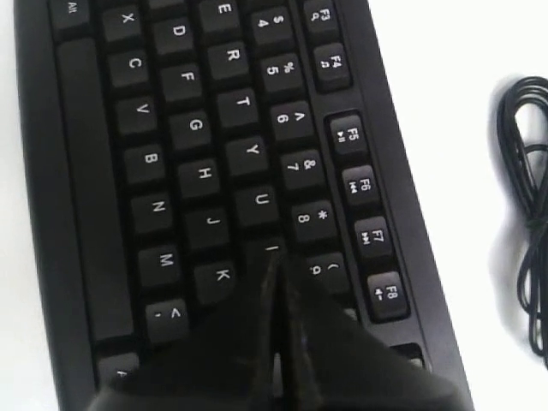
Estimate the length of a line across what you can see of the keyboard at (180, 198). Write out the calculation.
Actual size ≈ 14.3 cm
Edges: (31, 206), (413, 187)
Size in the image = √((413 - 31)² + (206 - 187)²) = 382 px
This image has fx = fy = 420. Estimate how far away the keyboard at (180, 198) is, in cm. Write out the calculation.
Depth = focal length × actual size / size in the image = 420 × 14.3 / 382 = 15.7 cm
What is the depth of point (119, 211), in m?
0.156
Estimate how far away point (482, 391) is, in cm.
16.3
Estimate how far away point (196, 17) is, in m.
0.165
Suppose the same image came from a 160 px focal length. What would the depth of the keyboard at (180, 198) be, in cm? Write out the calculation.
Depth = focal length × actual size / size in the image = 160 × 14.3 / 382 = 6.0 cm
